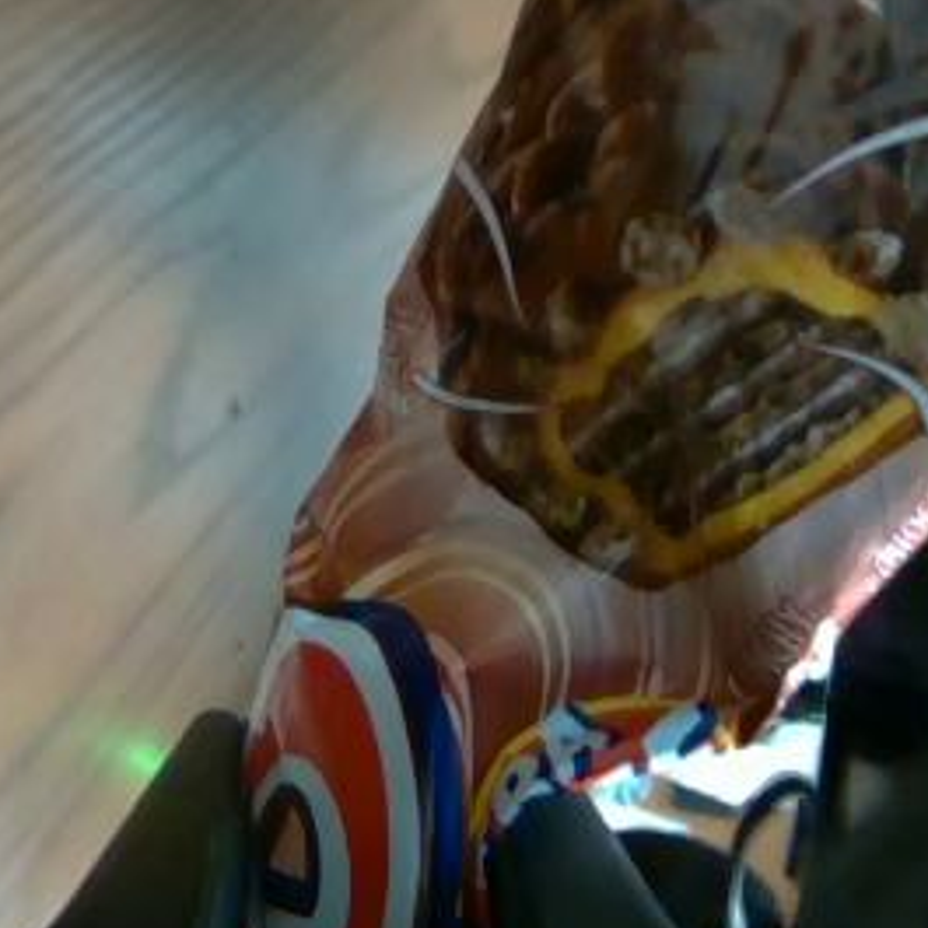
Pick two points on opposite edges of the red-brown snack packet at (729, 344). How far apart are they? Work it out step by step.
True size ≈ 4.1 cm
Opposite edges: (484, 106), (927, 535)
Apparent size = √((927 - 484)² + (535 - 106)²) = 617 px
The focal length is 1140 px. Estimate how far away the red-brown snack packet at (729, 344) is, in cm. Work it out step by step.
Distance from the camera = focal length × true size / apparent size = 1140 × 4.1 / 617 = 7.6 cm
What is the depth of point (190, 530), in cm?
27.7
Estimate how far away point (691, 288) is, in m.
0.074
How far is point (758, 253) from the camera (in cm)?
7.3
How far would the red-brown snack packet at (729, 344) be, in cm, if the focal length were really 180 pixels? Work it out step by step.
Distance from the camera = focal length × true size / apparent size = 180 × 4.1 / 617 = 1.2 cm
